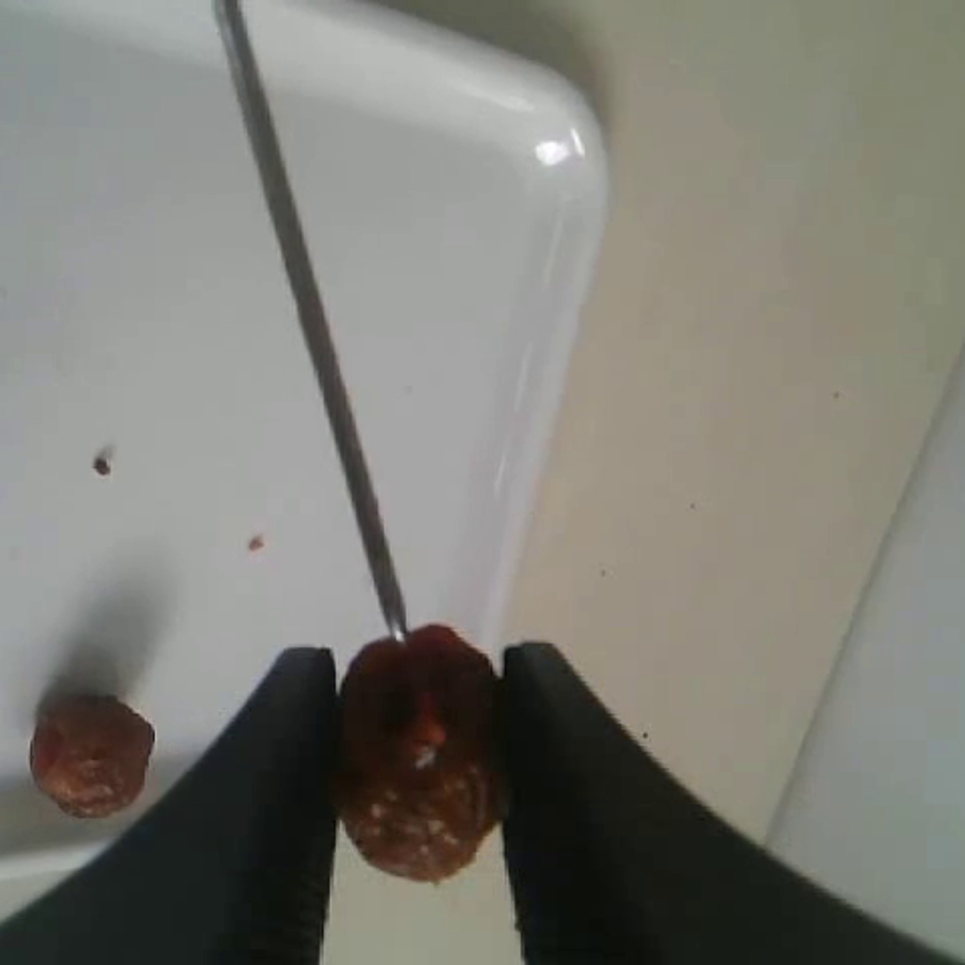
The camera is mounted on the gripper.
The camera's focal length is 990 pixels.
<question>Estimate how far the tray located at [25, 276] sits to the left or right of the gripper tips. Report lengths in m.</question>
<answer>left 0.073 m</answer>
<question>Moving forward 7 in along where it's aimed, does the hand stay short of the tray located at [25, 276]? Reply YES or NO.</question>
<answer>NO</answer>
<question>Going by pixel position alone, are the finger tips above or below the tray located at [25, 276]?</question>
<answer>below</answer>
